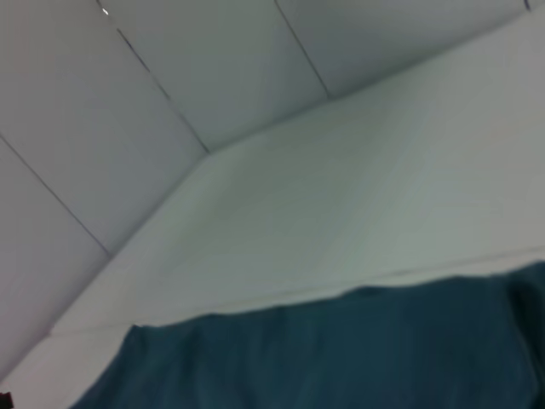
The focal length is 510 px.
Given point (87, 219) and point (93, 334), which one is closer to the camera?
point (93, 334)

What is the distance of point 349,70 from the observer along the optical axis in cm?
103.4

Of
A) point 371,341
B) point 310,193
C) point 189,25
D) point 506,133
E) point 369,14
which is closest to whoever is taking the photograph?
point 371,341

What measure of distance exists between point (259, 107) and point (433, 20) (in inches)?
16.45

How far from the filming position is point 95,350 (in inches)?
28.78

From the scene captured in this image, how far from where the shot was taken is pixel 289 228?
0.69m

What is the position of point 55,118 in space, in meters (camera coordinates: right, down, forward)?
(-0.433, -0.175, 1.019)

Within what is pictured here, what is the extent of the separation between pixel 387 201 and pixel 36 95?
738 millimetres

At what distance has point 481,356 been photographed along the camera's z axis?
1.110ft

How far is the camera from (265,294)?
585 mm

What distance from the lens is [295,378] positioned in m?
0.43

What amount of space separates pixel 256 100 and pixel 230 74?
80mm

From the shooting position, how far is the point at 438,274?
1.457 ft

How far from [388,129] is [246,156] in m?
0.40

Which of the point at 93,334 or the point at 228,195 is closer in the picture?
the point at 93,334

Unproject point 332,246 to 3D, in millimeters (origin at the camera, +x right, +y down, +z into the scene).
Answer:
(63, 45, 584)

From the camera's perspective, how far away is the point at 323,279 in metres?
0.54

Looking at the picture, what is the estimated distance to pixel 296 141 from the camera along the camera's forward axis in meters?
0.99

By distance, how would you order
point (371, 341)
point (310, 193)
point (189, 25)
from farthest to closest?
point (189, 25) > point (310, 193) > point (371, 341)

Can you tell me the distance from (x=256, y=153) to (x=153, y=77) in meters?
0.35

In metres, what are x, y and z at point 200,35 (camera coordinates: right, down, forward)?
(-0.164, -0.368, 1.111)

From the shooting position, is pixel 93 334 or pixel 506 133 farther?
pixel 93 334

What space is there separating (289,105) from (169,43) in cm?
29.9
